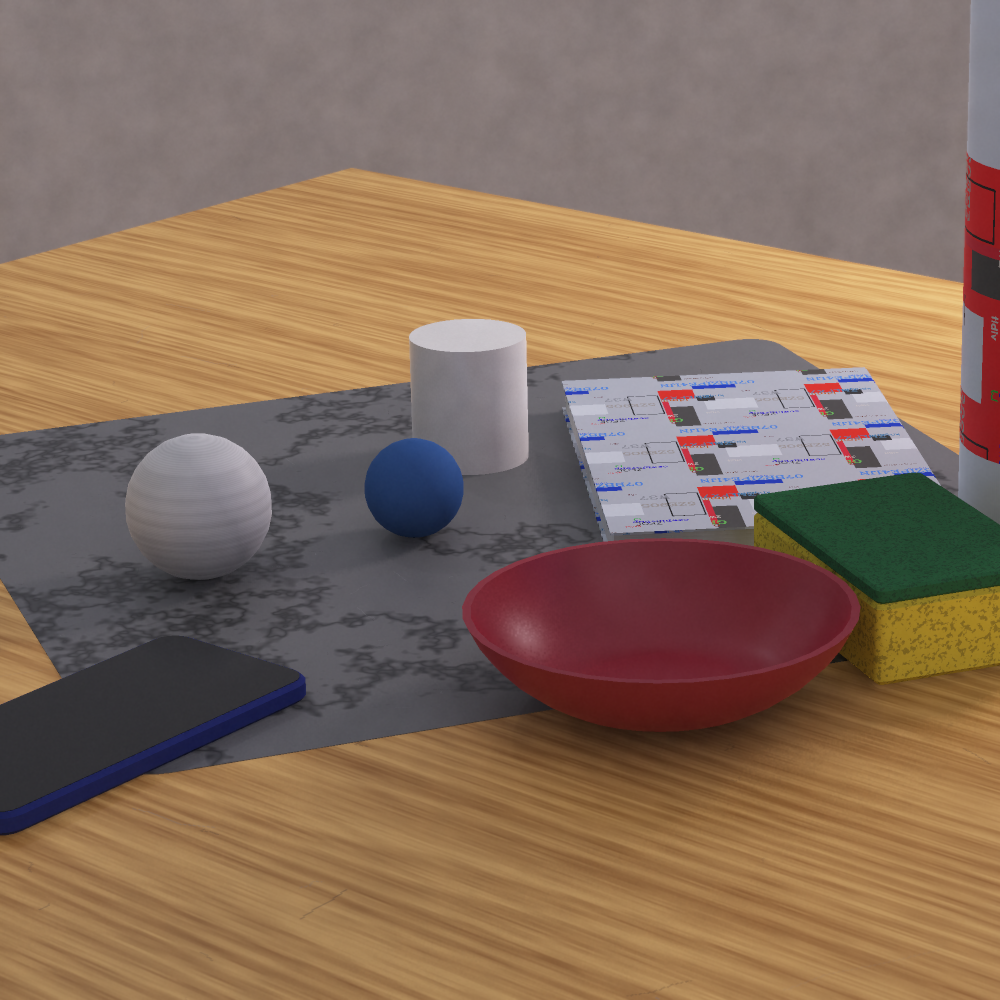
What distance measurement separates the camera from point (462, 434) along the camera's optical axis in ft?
4.395

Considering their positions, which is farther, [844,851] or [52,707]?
[52,707]

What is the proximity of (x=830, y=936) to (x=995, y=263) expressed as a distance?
1.146ft

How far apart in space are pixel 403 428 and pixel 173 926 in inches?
19.00

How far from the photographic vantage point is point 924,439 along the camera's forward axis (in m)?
1.376

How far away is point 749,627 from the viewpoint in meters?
1.143

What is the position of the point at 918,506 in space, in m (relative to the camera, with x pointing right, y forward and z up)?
(0.156, 1.184, -0.002)

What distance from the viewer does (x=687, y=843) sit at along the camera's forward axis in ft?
3.288

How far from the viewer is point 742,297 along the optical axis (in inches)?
62.89

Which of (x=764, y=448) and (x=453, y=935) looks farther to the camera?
(x=764, y=448)

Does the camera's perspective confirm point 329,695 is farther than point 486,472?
No

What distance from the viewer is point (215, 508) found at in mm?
1203

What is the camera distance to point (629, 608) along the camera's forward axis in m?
1.158

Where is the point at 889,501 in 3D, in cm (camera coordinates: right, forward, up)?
(14.6, 119.1, -0.1)

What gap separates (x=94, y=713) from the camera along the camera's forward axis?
1091 mm

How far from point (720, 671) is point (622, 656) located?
38mm

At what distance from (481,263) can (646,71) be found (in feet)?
8.759

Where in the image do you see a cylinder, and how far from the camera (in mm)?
(471, 392), 1333 mm

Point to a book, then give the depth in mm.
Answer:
[726,446], 1331 mm
